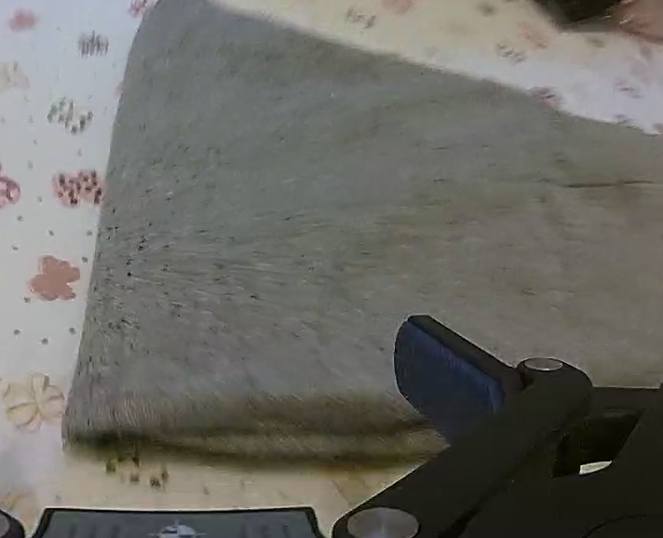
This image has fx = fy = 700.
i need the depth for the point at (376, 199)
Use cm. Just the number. 26.6
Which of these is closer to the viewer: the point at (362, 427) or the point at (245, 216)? point at (362, 427)
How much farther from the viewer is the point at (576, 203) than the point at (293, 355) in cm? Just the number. 7.7
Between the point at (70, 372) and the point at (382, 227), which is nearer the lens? point at (70, 372)
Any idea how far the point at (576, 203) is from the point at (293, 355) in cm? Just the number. 15.2
